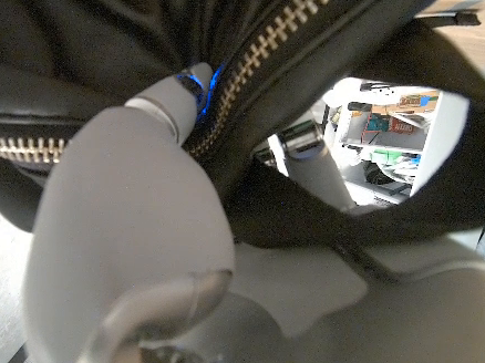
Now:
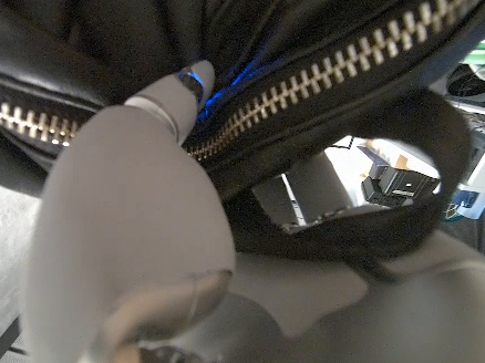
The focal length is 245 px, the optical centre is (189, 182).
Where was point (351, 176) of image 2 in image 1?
hidden
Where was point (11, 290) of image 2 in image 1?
out of view
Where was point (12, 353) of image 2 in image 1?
out of view
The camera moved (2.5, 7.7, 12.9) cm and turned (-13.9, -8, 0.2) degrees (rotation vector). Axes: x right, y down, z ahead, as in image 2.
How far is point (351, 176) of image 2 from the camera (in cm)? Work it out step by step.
Same point in image 1: hidden, so can't triangulate
Depth by eye ~ 235.9 cm
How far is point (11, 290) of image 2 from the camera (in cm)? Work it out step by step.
Same point in image 1: out of view, so can't triangulate
Depth by eye ~ 126.9 cm
